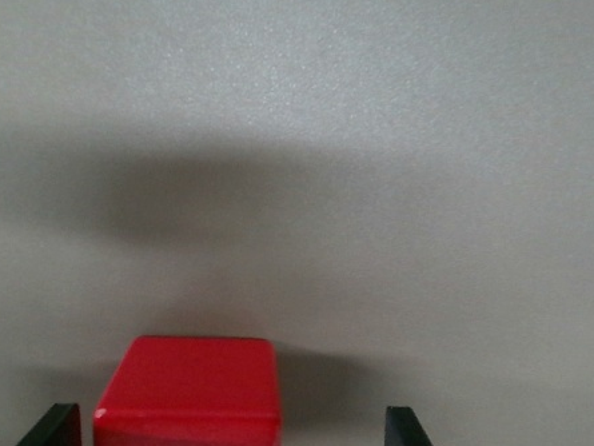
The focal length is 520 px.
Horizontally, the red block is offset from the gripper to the left.
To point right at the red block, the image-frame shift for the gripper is up.
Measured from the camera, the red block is 13.4 cm away.
